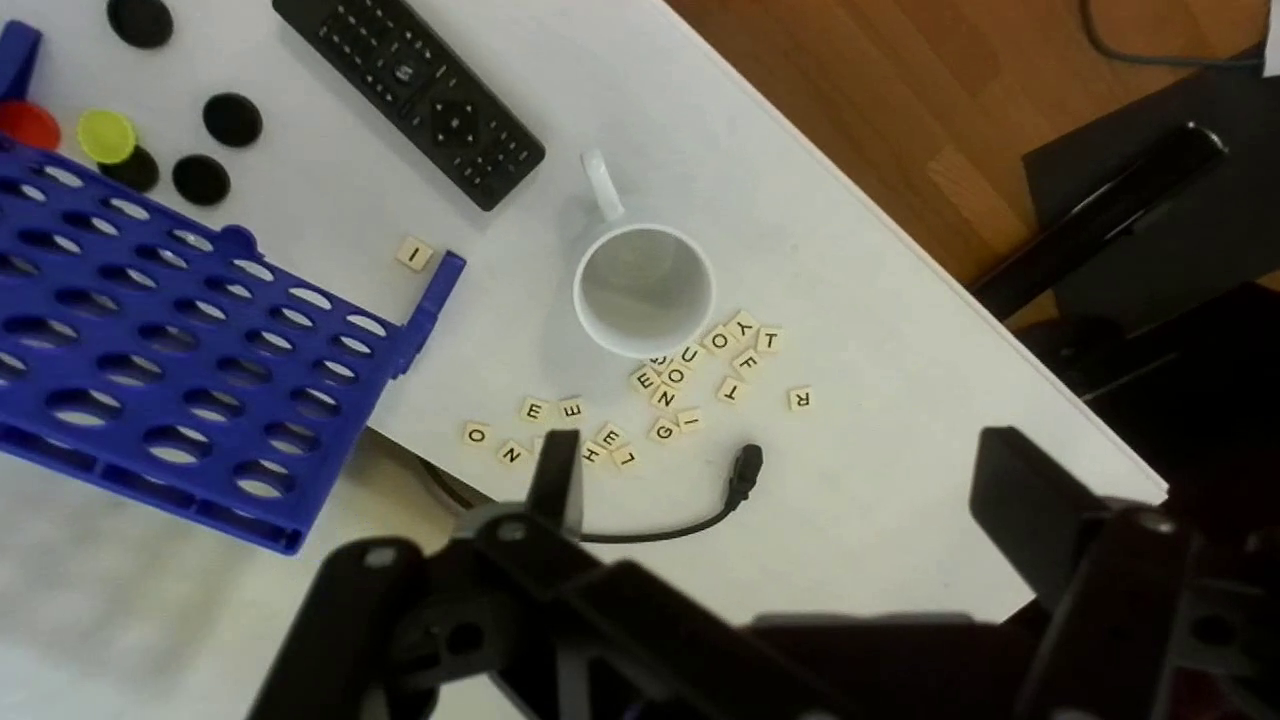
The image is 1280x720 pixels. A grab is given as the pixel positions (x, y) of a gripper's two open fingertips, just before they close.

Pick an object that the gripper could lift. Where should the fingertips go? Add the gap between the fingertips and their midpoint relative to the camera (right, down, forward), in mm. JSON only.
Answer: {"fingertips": [[568, 247], [720, 260]], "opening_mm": 90, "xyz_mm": [0, -66, 431]}

